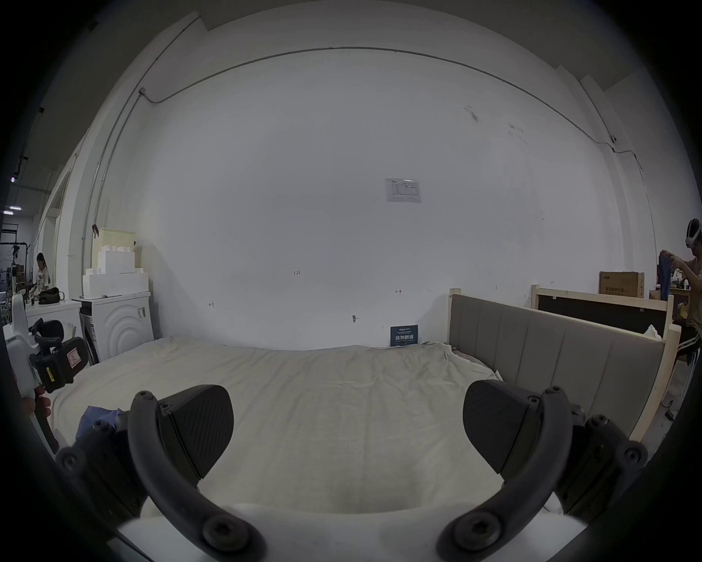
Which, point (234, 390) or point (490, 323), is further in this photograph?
point (490, 323)

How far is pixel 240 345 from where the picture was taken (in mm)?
1208

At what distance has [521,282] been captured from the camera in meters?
1.242

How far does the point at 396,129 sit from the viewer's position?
119.3cm

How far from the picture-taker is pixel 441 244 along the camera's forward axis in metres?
1.226

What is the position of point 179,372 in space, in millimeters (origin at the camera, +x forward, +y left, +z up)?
(693, 809, -426)

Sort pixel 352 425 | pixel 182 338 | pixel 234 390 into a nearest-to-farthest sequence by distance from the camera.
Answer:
1. pixel 352 425
2. pixel 234 390
3. pixel 182 338

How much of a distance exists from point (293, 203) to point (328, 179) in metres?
0.270

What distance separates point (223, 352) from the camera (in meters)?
1.025

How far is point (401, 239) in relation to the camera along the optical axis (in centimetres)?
122.4

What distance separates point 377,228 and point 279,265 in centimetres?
64.0

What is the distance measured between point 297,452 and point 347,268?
979 mm

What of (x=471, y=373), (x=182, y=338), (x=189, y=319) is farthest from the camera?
(x=189, y=319)

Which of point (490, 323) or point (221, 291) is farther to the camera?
point (221, 291)

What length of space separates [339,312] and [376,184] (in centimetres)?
82.3

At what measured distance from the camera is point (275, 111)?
1.174 meters

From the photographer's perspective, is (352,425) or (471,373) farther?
(471,373)

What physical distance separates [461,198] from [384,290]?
82.6cm

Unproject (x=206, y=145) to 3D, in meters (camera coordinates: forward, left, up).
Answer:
(1.175, 1.183, 1.104)

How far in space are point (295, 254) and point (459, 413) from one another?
1.134m

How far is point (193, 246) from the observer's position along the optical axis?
47.53 inches

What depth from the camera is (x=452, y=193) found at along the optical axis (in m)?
1.215

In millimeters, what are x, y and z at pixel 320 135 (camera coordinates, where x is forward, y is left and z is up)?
(1190, 212, 998)
